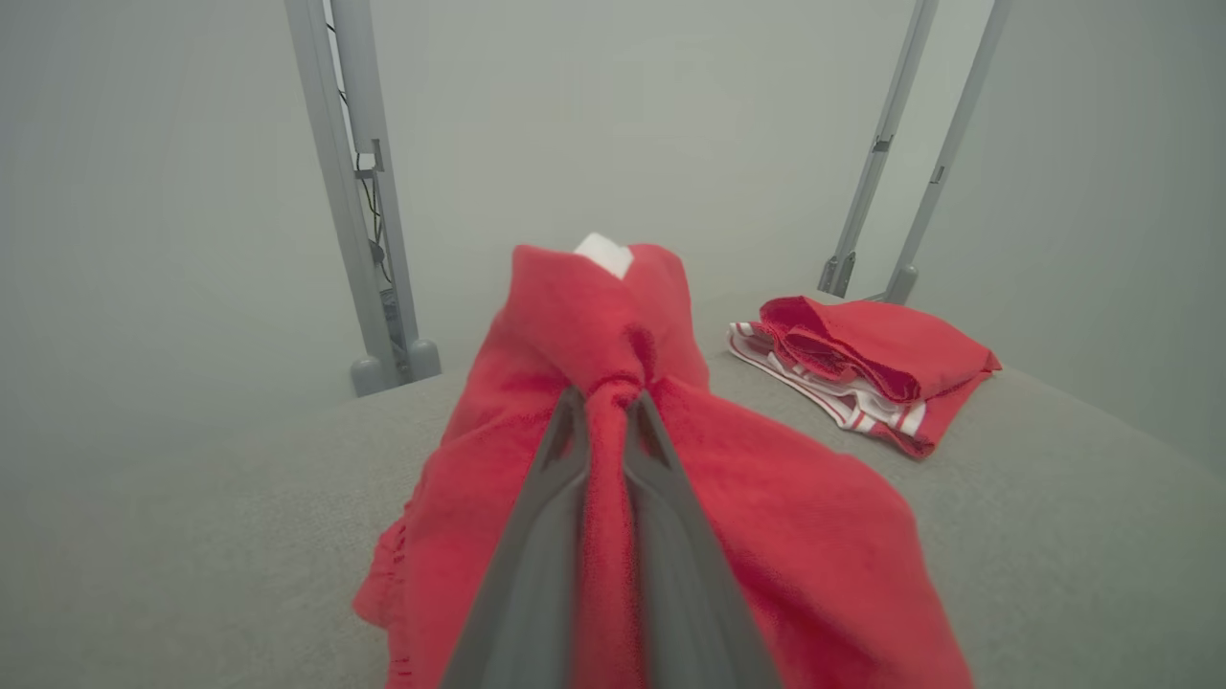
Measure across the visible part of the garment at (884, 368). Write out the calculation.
True span ≈ 15.9 cm
Edge pixels: (776, 299), (955, 414)
Span in the image = √((955 - 776)² + (414 - 299)²) = 213 px
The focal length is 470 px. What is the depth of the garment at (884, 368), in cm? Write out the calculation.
Depth = focal length · true span / span in the image = 470 · 15.9 / 213 = 35.1 cm
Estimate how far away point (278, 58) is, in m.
0.422
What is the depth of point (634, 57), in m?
0.608
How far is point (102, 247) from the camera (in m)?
0.412
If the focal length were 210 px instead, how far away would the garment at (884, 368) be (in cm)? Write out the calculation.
Depth = focal length · true span / span in the image = 210 · 15.9 / 213 = 15.7 cm
